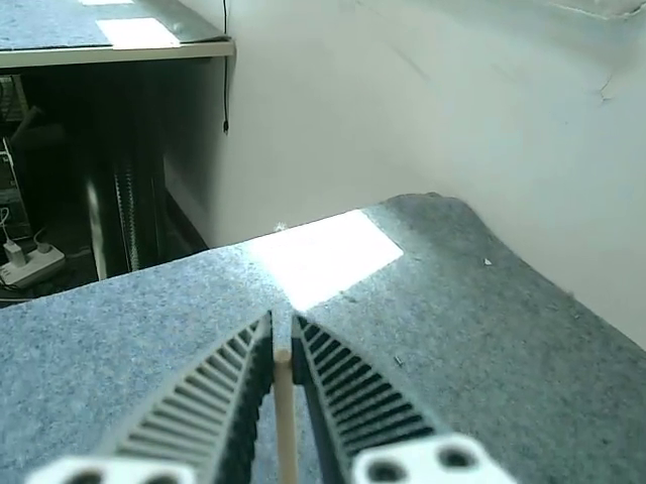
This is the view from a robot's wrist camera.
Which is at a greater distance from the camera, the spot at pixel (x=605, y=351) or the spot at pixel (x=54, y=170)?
the spot at pixel (x=54, y=170)

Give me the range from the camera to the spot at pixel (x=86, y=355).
34.0 cm

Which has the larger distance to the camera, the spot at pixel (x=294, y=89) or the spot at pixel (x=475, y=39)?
the spot at pixel (x=294, y=89)

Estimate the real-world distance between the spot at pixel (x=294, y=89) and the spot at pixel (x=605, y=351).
63.0 cm

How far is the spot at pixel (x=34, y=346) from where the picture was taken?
34.1 cm

